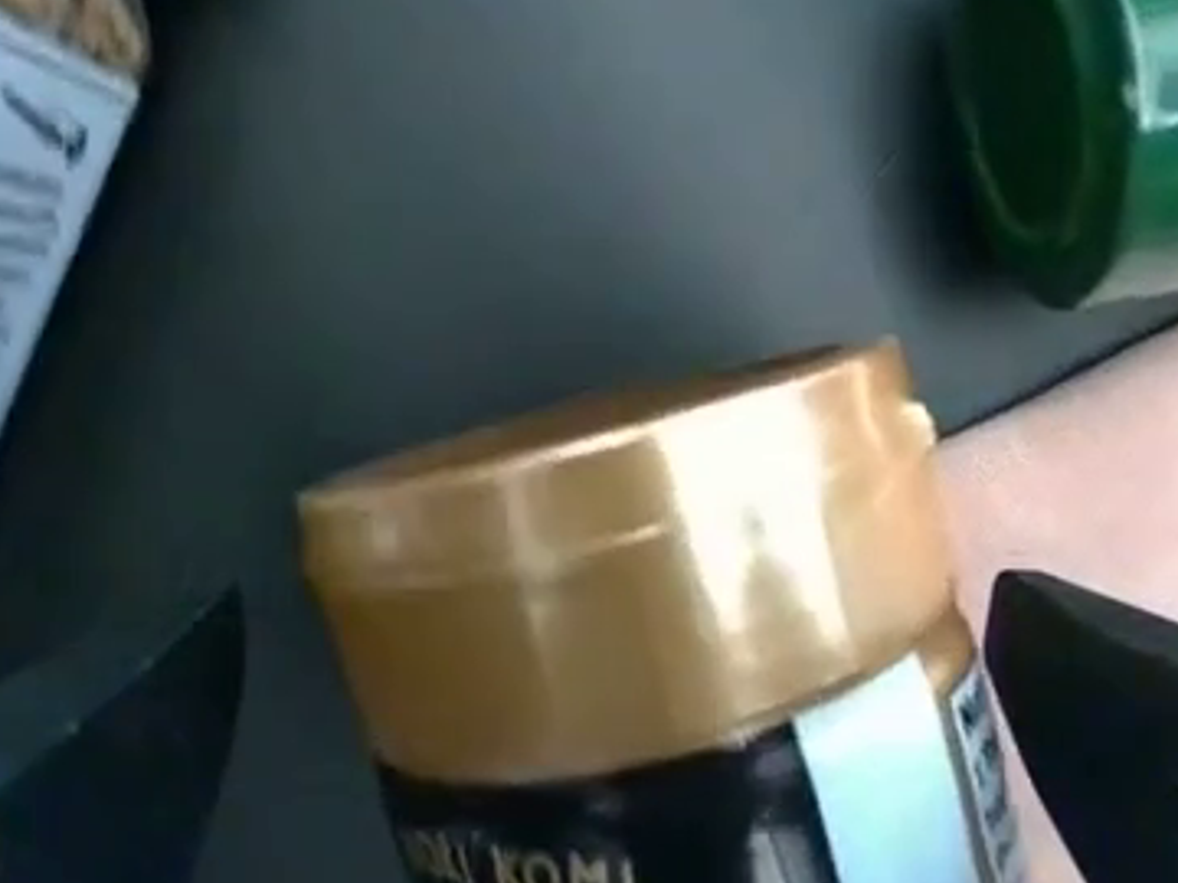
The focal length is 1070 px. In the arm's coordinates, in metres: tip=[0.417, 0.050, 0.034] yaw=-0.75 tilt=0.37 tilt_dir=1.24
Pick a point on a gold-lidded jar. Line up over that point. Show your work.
Gold-lidded jar: at (698, 717)
Where the gripper would land: (613, 633)
Offset right in the image ≈ 0.008 m
Offset up in the image ≈ -0.001 m
Image right, in the arm's axes = (cos(yaw), sin(yaw)) = (cos(-0.75), sin(-0.75)) = (0.732, -0.682)
Image up, in the arm's axes = (-sin(yaw), cos(yaw)) = (0.682, 0.732)
Move = offset right × image right + offset up × image up = 0.008 × (0.732, -0.682) + (-0.001) × (0.682, 0.732) = (0.005, -0.006) m
Target = tip + move = (0.417, 0.050) + (0.005, -0.006) = (0.422, 0.044) m
Length of the move = √(0.005² + (-0.006)²) = 0.008 m
Lined up before the move (within 0.02 m)? 0.008 < 0.02, so yes
